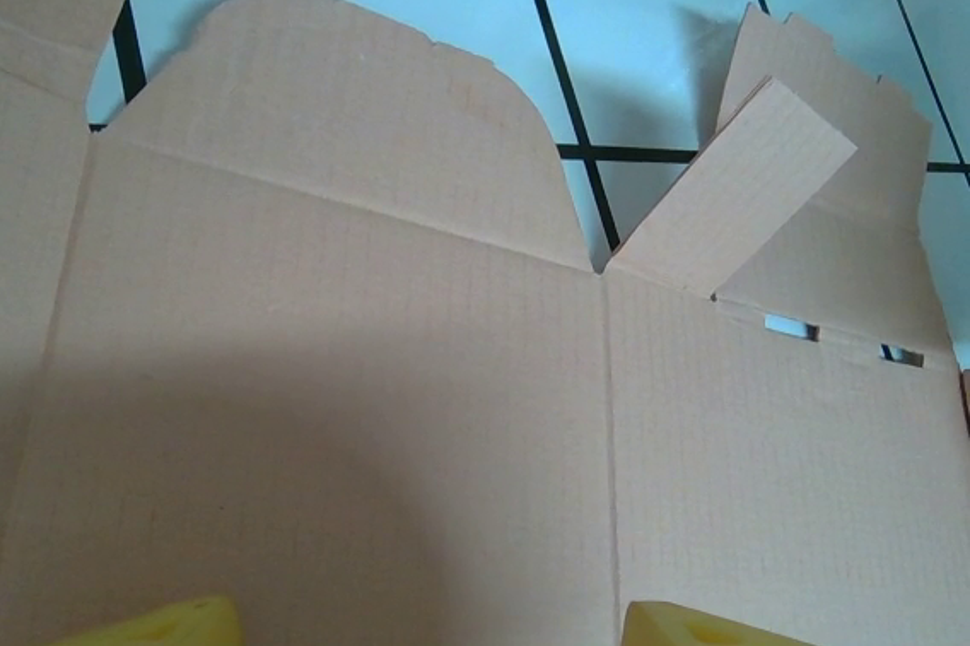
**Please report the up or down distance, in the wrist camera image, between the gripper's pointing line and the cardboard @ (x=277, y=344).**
Target offset 0.028 m up.

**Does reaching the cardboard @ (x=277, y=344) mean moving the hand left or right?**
Left, judging by the image.

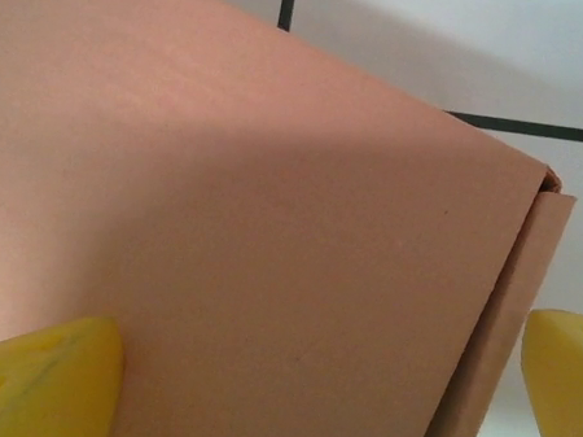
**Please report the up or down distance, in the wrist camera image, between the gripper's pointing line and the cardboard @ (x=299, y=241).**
Target offset 0.013 m up.

